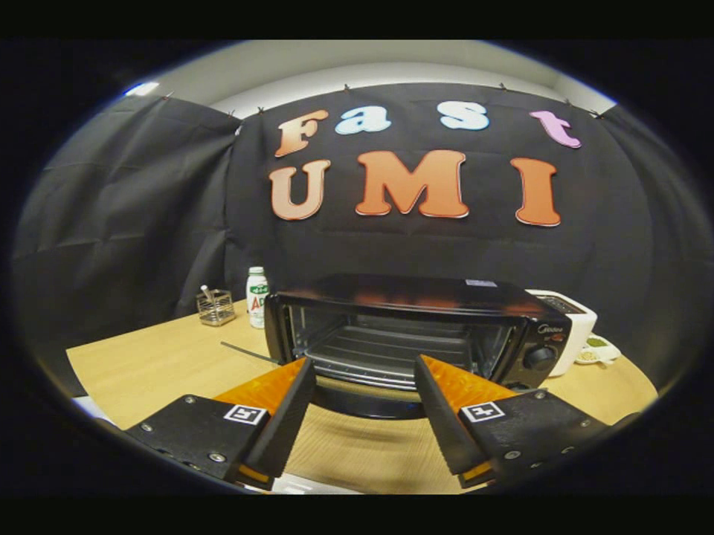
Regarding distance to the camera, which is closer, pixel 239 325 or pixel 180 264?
pixel 239 325

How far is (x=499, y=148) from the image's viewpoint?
644mm

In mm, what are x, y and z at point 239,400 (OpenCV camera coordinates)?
(-54, 67, 83)

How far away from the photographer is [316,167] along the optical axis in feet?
2.992

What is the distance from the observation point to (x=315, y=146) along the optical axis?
903mm

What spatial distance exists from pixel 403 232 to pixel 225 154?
1.097 meters

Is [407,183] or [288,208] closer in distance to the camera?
[407,183]

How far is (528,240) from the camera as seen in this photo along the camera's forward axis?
66.6cm

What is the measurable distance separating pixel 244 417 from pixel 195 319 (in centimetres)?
81.0

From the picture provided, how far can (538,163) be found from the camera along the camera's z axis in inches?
23.49

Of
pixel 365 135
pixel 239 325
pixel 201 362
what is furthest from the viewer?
pixel 365 135

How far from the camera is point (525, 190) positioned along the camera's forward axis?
64.0 cm

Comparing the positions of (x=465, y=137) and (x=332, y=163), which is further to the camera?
(x=332, y=163)

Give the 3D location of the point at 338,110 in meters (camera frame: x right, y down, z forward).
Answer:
(-0.089, -0.785, 0.840)

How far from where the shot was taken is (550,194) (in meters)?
0.601

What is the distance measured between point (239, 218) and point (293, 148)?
0.476 meters

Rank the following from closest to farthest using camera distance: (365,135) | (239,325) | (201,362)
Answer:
(201,362) < (239,325) < (365,135)

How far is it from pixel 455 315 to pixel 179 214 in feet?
3.957

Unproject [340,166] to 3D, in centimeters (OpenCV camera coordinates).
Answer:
(-6.8, -45.3, 87.6)

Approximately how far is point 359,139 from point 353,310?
0.846 meters

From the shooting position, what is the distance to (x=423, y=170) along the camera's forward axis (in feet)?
2.495

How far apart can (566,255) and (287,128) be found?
1.329 meters

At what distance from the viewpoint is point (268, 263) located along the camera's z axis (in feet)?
3.546
